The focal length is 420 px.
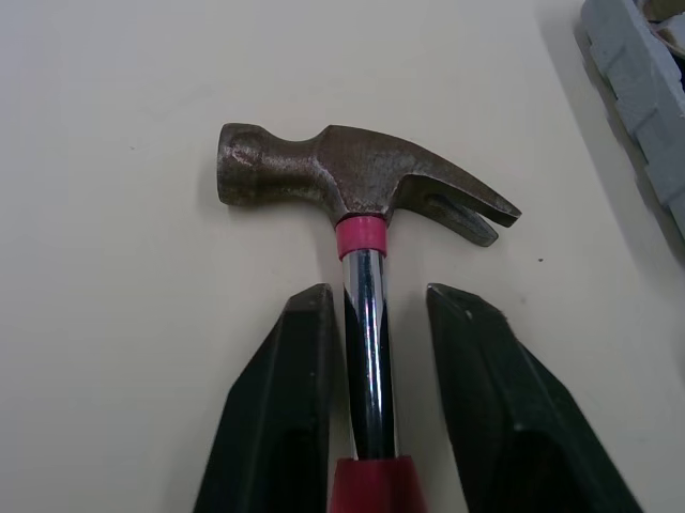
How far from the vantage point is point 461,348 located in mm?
78

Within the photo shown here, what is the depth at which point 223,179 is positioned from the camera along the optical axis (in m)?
0.10

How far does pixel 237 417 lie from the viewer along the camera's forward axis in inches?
2.44

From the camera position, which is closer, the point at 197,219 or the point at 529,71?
the point at 197,219

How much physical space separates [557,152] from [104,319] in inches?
5.39

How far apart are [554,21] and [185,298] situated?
166mm

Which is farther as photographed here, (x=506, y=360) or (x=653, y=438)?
(x=653, y=438)

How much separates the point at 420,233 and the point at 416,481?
61 mm

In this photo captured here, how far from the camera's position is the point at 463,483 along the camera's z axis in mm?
77

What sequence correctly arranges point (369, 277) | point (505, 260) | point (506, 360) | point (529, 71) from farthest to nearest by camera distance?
point (529, 71), point (505, 260), point (369, 277), point (506, 360)

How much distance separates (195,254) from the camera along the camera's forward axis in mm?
106

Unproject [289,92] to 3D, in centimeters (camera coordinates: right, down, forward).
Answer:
(-1.7, -5.1, 13.1)

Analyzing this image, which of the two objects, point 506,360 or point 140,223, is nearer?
point 506,360

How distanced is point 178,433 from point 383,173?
7.4 centimetres

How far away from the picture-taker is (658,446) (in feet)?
0.32

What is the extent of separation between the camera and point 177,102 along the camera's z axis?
125 mm

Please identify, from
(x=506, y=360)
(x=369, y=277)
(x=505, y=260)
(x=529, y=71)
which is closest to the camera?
(x=506, y=360)

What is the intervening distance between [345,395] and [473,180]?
60 millimetres

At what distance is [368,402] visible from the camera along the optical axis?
0.280 ft

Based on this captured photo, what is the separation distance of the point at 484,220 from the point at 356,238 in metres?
0.04

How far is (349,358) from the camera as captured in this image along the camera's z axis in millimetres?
91

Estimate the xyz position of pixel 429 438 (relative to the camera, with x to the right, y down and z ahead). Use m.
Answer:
(0.019, 0.041, 0.094)

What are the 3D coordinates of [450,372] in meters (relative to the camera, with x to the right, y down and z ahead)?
(0.021, 0.023, 0.084)
